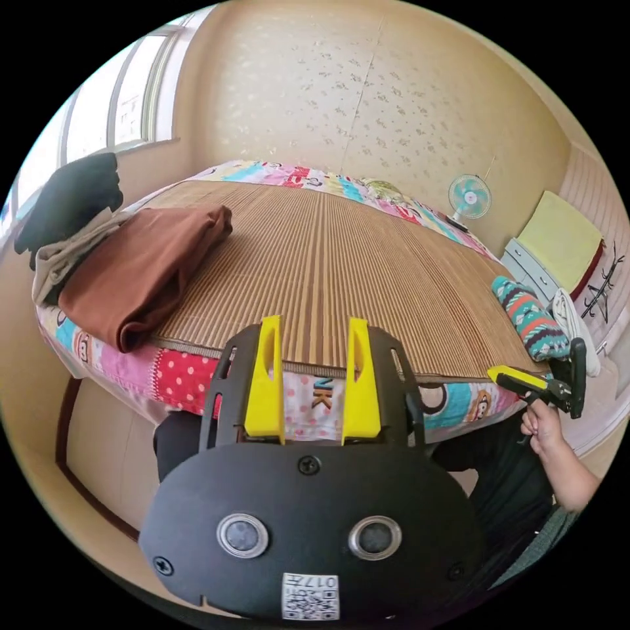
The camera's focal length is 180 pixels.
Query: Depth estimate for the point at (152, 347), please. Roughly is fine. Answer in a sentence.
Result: The depth is 217 mm.
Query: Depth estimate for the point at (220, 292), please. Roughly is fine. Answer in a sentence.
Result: The depth is 309 mm.
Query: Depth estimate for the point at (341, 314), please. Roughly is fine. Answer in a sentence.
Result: The depth is 331 mm.
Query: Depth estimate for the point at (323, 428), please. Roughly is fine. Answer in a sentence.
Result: The depth is 235 mm.
